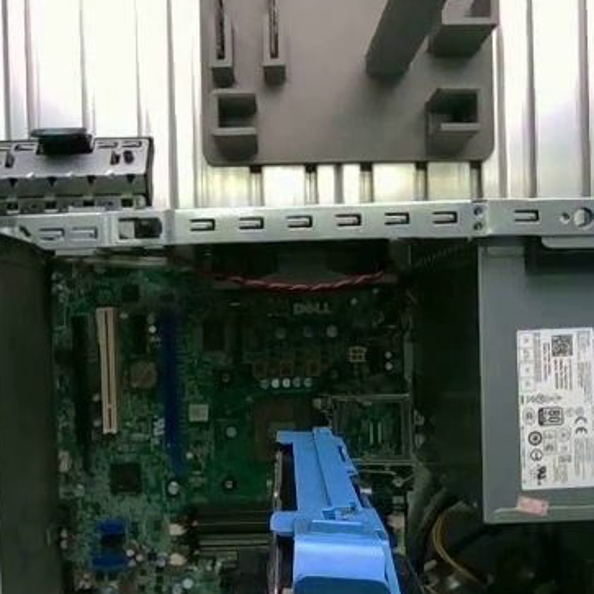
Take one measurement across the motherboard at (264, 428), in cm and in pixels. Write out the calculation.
True size ~ 24.6 cm
Opposite edges: (58, 434), (413, 424)
Size in pixels = sqrt((413 - 58)**2 + (434 - 424)**2) = 355 px
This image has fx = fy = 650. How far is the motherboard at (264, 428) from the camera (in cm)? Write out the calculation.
Depth = focal length * true size / size in pixels = 650 * 24.6 / 355 = 45.0 cm
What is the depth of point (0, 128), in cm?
46.5
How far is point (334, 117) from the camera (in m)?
0.460
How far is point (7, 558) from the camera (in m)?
0.319
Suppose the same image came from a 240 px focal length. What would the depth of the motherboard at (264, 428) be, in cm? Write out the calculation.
Depth = focal length * true size / size in pixels = 240 * 24.6 / 355 = 16.6 cm
